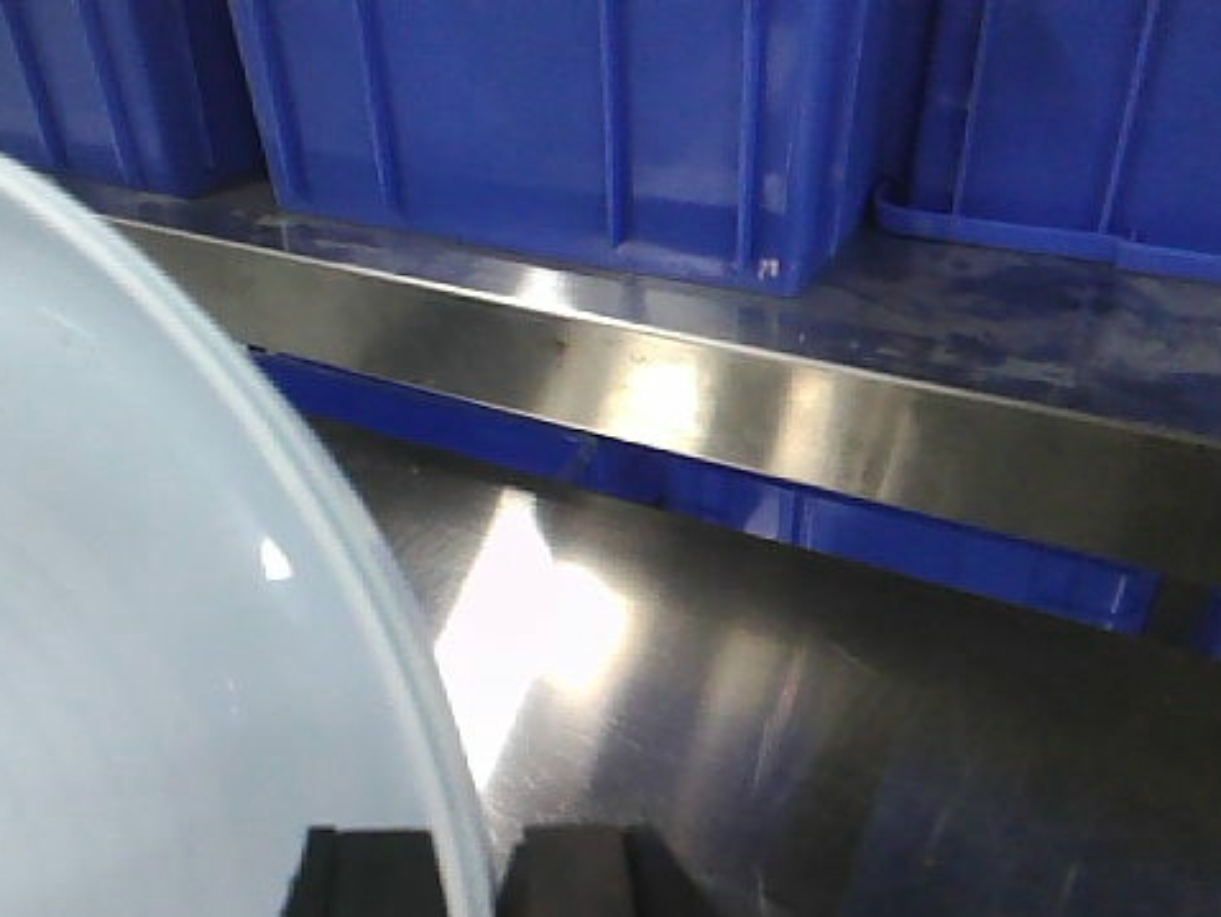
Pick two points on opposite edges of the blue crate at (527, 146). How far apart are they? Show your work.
Physical span ≈ 34.4 cm
Opposite edges: (266, 146), (908, 146)
Span in pixels = 908 - 266 = 642 px
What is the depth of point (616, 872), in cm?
10.3
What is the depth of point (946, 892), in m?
0.421
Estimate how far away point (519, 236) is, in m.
0.642
